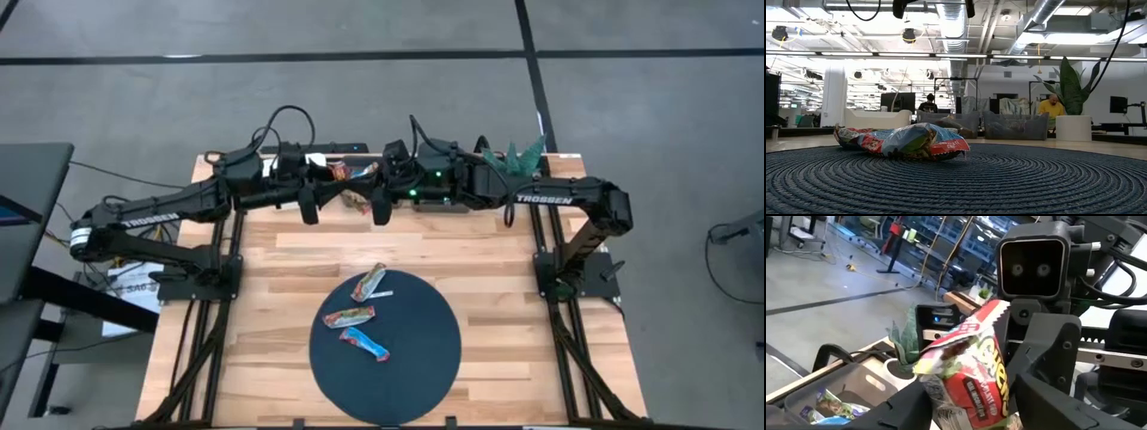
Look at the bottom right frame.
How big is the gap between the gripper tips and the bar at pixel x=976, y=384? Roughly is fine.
3 cm
